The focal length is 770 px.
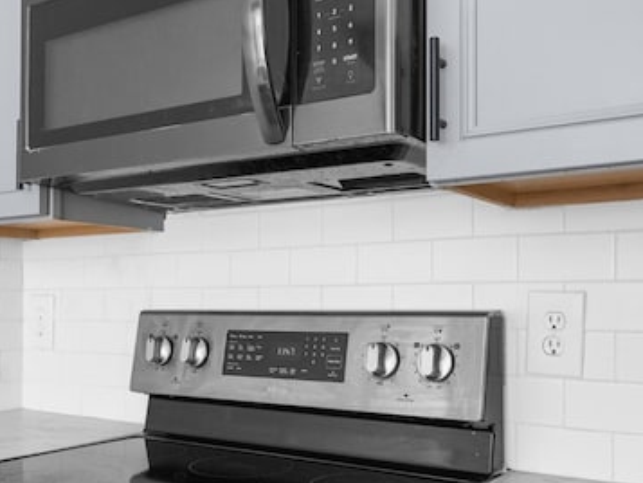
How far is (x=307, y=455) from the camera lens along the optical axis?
1.40 meters

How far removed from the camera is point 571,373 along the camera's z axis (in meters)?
1.26

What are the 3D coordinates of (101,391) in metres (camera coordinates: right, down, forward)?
(-0.54, 0.37, 1.87)

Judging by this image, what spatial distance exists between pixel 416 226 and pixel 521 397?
356 millimetres

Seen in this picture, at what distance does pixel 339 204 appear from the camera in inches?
59.9

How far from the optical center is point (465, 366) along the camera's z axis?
1.25m

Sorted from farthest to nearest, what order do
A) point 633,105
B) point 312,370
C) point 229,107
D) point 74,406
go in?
point 74,406 > point 312,370 > point 229,107 > point 633,105

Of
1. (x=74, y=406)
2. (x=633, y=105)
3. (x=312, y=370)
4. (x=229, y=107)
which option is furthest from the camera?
(x=74, y=406)

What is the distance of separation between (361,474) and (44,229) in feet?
3.67

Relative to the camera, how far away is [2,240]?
6.59 ft

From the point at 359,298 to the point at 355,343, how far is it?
0.14 metres

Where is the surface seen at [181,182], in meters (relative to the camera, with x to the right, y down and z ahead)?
(-0.25, -0.10, 1.40)

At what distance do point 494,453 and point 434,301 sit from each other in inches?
11.4

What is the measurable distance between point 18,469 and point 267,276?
60 centimetres

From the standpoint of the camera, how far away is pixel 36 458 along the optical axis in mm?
1400

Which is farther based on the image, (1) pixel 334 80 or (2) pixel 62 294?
(2) pixel 62 294

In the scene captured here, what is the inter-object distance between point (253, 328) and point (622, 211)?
2.31 feet

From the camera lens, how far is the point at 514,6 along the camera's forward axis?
1.02m

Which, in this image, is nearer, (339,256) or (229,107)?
(229,107)

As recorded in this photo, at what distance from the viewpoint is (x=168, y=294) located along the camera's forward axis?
5.80 ft

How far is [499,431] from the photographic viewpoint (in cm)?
128

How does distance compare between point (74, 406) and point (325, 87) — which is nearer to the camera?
point (325, 87)

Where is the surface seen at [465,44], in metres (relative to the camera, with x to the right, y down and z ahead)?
(0.19, -0.26, 1.05)
